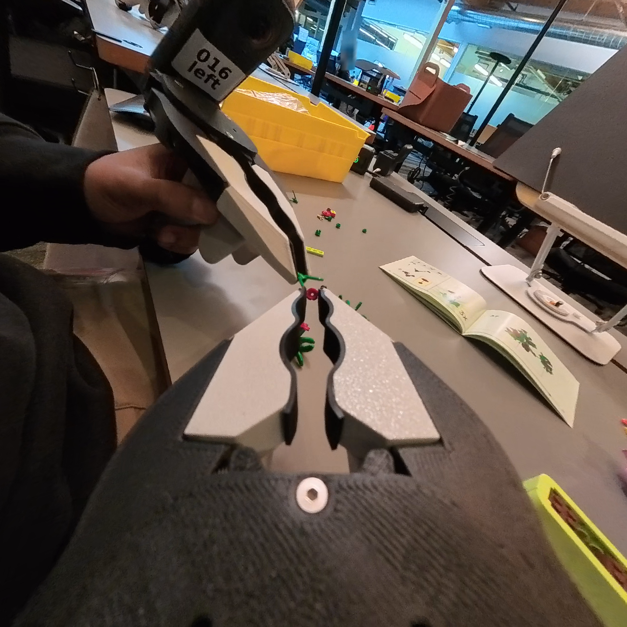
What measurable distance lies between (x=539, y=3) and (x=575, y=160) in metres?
7.155

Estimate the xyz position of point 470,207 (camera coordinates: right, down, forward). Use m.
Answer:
(1.244, -0.836, 2.080)

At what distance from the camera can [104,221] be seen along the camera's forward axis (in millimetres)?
194

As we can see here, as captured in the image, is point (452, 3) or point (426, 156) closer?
point (426, 156)

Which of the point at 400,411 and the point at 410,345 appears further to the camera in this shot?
the point at 410,345

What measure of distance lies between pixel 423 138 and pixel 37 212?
2575mm

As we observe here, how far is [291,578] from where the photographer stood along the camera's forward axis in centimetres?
4.0

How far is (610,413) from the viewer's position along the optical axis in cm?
30.8

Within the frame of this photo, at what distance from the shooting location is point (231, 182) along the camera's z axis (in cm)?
15.1

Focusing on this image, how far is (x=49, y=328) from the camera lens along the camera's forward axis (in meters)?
0.137

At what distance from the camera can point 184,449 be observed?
0.201ft

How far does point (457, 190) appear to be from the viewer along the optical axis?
1.756m

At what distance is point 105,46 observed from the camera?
1.621 ft

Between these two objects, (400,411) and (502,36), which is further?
(502,36)

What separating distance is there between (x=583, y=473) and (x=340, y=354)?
292 mm

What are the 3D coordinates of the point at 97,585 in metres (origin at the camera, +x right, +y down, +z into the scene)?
(-0.033, 0.041, 0.040)

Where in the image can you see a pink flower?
(311,294)

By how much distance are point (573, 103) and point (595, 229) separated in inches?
9.60
